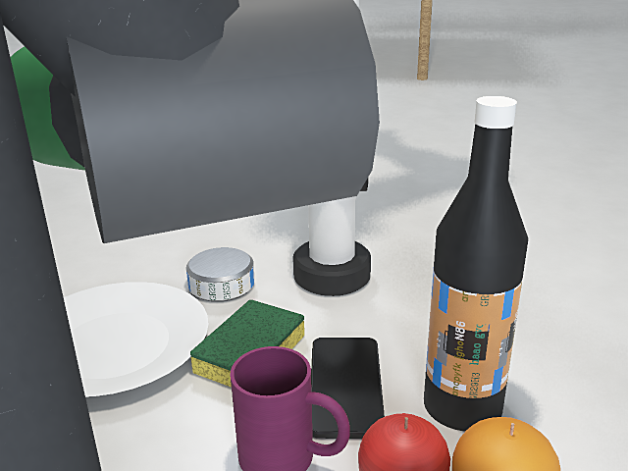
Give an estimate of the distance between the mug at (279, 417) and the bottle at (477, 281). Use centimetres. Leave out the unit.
19.4
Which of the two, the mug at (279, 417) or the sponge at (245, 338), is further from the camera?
sponge
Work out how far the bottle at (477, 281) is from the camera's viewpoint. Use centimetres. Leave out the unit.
53.7
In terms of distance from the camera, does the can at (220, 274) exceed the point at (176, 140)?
yep
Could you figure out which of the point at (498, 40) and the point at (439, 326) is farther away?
point at (498, 40)
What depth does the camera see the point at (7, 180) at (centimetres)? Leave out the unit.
20.8
